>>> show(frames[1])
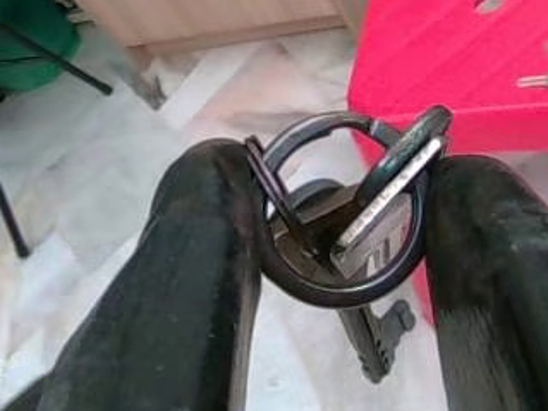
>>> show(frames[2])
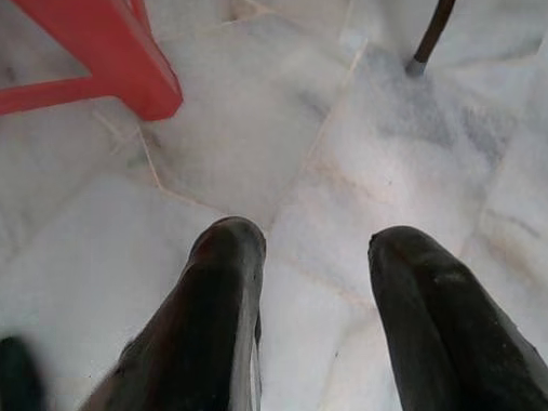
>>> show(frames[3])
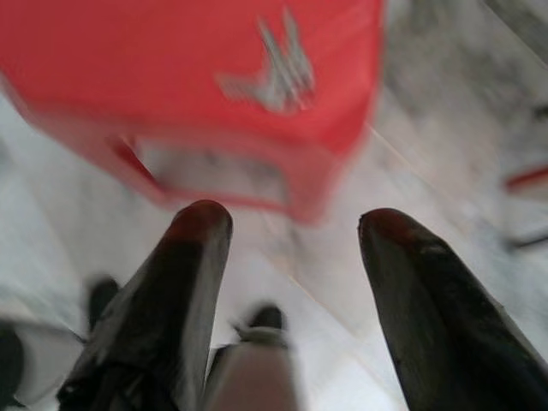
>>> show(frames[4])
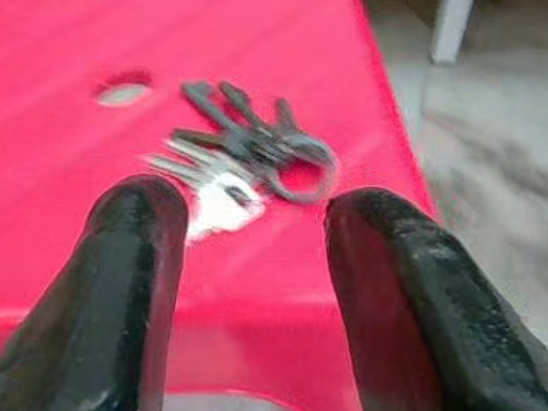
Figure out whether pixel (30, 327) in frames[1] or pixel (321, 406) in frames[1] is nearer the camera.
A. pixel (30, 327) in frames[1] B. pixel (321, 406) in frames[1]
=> B
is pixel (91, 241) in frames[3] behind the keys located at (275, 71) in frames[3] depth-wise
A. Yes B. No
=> A
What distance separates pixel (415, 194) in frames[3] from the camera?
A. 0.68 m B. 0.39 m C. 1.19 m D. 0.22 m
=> A
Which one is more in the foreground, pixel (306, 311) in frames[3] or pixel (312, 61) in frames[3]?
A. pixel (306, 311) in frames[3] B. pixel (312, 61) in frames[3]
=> B
